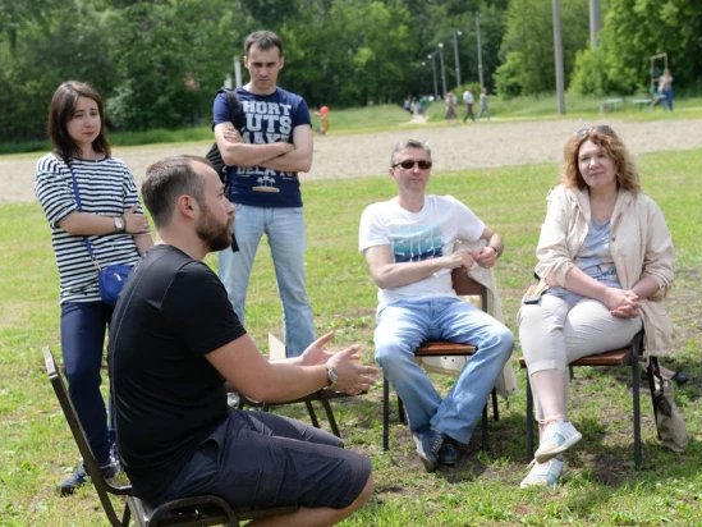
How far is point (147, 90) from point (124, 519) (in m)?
74.5

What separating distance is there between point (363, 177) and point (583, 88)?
50080mm

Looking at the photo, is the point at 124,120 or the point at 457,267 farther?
the point at 124,120

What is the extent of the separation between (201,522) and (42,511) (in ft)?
5.98

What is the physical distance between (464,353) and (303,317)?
4.99 feet

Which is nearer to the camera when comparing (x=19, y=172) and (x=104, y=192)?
(x=104, y=192)

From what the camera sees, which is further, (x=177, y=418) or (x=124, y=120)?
(x=124, y=120)

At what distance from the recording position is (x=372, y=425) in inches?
226

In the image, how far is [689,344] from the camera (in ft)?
22.5

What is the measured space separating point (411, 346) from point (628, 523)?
4.73ft

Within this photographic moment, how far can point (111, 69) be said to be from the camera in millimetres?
70130

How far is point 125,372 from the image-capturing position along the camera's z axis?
10.5ft

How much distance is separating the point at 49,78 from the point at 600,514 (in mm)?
67315

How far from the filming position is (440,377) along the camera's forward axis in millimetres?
6594

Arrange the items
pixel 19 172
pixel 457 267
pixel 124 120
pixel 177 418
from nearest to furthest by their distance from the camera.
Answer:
1. pixel 177 418
2. pixel 457 267
3. pixel 19 172
4. pixel 124 120

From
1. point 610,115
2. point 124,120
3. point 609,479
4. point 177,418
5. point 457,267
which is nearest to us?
point 177,418

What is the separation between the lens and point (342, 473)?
333 cm

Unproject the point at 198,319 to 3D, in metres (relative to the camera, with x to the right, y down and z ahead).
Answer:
(-0.48, 0.17, 3.09)

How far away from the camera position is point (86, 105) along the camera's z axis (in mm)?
5002

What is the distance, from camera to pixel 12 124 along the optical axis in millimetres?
64779

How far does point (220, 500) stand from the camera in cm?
315

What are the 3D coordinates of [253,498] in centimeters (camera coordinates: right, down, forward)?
(-32, 77, 322)

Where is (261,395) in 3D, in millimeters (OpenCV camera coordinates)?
(-294, 434, 3226)
